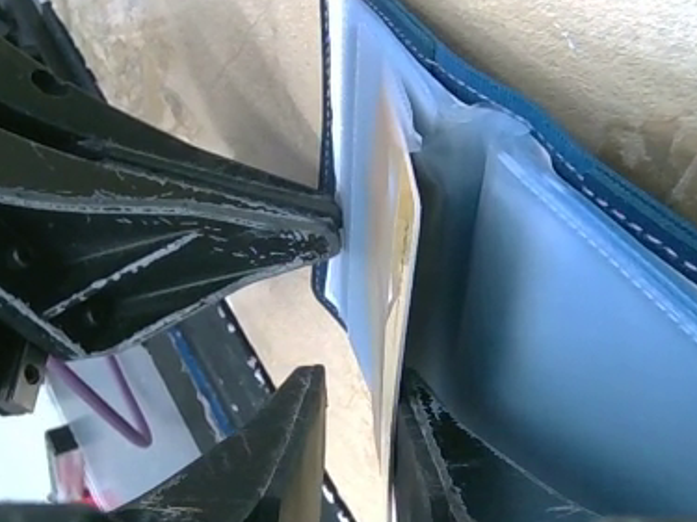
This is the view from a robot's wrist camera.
Input: Is it the case that pixel (x=510, y=143) lies farther from the camera than pixel (x=112, y=99)? (yes/no)
Output: no
Input: What is the distance between pixel (x=207, y=52) and pixel (x=112, y=99), measured point to point (cm)?
Output: 11.9 centimetres
Input: Quick one: depth of pixel (x=558, y=99) (cm)?
Output: 13.4 centimetres
Input: Measure how far pixel (x=210, y=4) and pixel (x=454, y=480) are from each other. Give it in cm.
Output: 19.7 centimetres
Input: From where this photo was taken, how far away is pixel (x=207, y=52) (cm)?
Output: 25.2 centimetres
Input: If I'm looking through this camera, how far away is pixel (x=210, y=4) (cm)?
Output: 23.9 centimetres
